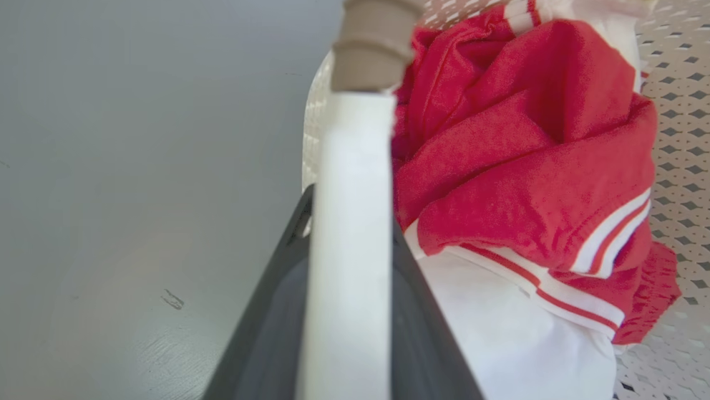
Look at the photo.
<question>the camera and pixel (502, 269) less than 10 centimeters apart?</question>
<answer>No.</answer>
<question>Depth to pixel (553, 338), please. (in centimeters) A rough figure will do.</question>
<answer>16 centimeters from the camera.</answer>
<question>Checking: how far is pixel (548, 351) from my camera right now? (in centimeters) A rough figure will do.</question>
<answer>Estimated at 16 centimeters.</answer>
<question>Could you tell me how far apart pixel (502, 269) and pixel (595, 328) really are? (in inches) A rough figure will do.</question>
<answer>The distance is about 2 inches.</answer>
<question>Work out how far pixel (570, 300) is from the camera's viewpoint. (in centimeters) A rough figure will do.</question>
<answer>Somewhere near 15 centimeters.</answer>
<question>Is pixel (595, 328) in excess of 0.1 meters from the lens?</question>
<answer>Yes.</answer>
